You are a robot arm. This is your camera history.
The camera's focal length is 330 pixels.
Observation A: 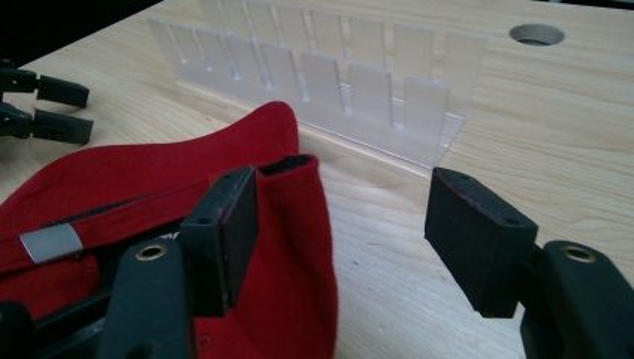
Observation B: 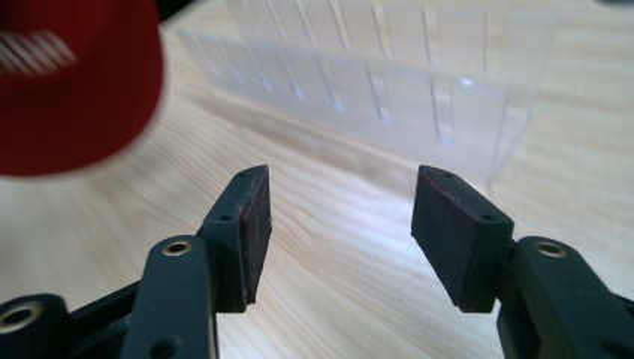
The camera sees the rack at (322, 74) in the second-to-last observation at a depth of 224 millimeters.
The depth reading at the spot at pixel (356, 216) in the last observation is 206 millimeters.
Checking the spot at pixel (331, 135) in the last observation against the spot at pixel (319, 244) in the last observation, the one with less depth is the spot at pixel (319, 244) in the last observation.
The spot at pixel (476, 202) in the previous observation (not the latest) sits 80 millimeters from the camera.
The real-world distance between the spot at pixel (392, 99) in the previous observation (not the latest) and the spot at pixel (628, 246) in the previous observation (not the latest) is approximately 153 millimeters.
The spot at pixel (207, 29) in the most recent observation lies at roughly 466 millimeters from the camera.
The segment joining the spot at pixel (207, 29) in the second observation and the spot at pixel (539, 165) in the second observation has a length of 450 millimeters.
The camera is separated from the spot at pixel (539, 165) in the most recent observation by 192 millimeters.
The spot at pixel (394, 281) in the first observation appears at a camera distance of 180 millimeters.
